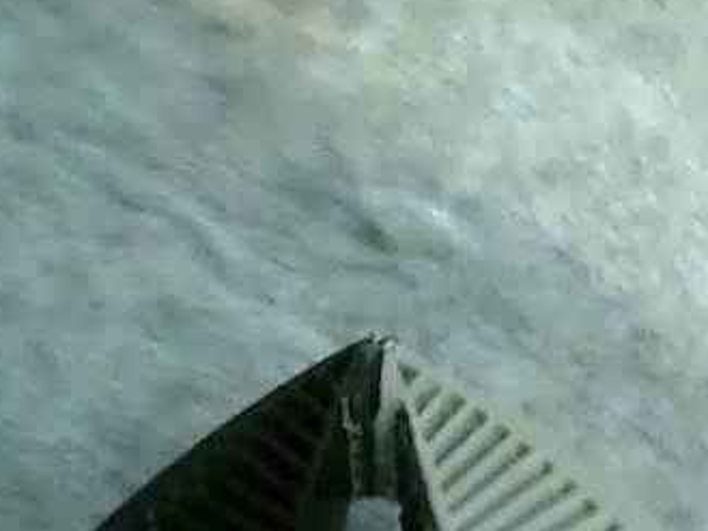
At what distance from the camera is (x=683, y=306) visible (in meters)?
0.154

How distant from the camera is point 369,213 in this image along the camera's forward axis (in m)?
0.159

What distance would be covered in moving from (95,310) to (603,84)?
9.2 centimetres

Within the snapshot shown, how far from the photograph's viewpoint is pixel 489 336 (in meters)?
0.160

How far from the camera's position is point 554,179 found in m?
0.154

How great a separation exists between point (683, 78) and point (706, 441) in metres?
0.059

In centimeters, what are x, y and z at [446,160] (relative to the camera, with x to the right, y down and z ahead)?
(1.5, -1.7, 15.6)

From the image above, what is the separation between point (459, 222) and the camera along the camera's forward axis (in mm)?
157

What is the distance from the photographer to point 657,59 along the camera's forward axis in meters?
0.148

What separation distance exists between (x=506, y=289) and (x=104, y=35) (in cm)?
7.7

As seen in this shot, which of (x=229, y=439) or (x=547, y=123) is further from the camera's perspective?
(x=547, y=123)

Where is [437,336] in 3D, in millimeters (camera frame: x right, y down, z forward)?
(14, 12, 161)

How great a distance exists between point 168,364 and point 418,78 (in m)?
0.064

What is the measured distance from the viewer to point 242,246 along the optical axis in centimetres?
16.3

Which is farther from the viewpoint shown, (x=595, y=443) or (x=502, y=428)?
(x=595, y=443)

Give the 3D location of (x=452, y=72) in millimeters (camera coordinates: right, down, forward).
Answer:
(16, -31, 153)

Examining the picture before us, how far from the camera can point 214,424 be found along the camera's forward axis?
0.169m

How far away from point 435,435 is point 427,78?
6.6 centimetres

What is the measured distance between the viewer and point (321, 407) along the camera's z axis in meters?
0.121

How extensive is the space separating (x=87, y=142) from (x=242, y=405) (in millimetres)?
51
